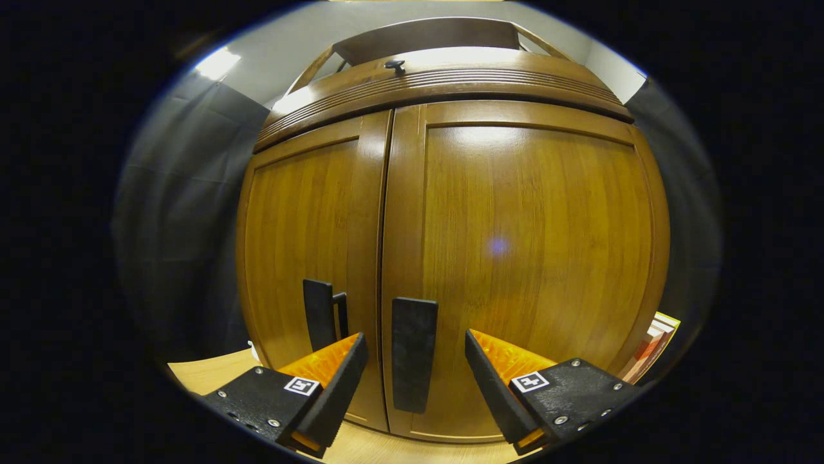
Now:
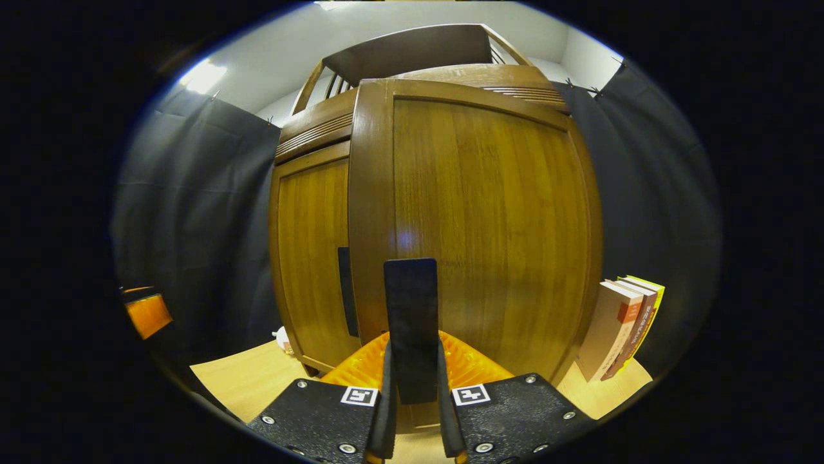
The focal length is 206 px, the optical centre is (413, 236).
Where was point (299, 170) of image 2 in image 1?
[275, 160]
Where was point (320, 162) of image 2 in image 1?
[300, 149]
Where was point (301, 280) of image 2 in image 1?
[267, 293]
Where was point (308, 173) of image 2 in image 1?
[285, 163]
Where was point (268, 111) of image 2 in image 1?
[273, 100]
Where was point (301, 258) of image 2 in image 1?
[267, 267]
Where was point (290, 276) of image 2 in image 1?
[256, 286]
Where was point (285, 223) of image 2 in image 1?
[254, 223]
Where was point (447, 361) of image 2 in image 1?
on the gripper
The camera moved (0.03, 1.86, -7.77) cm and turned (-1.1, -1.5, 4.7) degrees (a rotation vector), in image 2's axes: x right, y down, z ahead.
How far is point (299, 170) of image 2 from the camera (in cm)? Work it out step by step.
In image 1: (275, 160)
Lens distortion: too large to triangulate
Depth ≈ 31.3 cm
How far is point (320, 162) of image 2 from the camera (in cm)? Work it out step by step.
In image 1: (300, 149)
Lens distortion: too large to triangulate
Depth ≈ 30.0 cm
